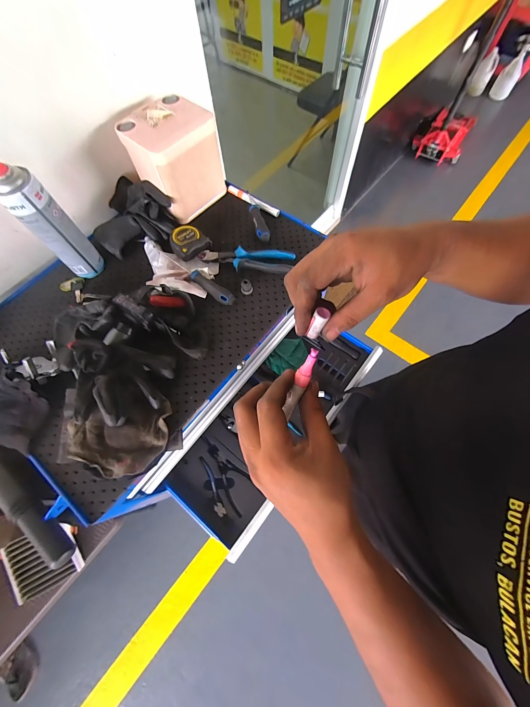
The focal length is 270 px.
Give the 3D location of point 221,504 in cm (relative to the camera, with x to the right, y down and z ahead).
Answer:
(-9.8, 34.3, 60.8)

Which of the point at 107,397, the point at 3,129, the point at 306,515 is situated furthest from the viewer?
the point at 3,129

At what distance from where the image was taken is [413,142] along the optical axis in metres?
1.903

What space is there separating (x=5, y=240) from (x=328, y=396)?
0.759m

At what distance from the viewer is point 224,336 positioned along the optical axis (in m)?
0.507

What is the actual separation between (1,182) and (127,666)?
1.516m

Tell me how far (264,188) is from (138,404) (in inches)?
70.66

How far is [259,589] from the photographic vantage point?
112.6cm

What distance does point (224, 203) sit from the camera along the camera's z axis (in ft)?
2.083

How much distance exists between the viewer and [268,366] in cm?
70.5

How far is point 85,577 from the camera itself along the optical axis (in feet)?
3.675

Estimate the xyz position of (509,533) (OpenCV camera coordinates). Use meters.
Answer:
(0.158, 0.116, 0.173)

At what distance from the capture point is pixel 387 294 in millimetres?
233

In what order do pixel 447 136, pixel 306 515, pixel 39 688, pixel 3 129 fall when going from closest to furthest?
pixel 306 515
pixel 3 129
pixel 39 688
pixel 447 136

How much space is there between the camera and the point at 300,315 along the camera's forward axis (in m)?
0.244

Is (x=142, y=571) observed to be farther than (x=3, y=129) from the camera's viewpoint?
Yes

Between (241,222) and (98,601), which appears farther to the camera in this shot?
(98,601)

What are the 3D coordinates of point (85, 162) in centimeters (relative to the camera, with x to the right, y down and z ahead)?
(-36.1, -38.5, 54.1)

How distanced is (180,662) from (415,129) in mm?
3117

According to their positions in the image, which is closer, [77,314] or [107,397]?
[107,397]

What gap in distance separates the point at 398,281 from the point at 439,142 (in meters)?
2.282

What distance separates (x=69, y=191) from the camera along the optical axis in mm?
550

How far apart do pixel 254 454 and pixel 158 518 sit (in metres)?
1.289
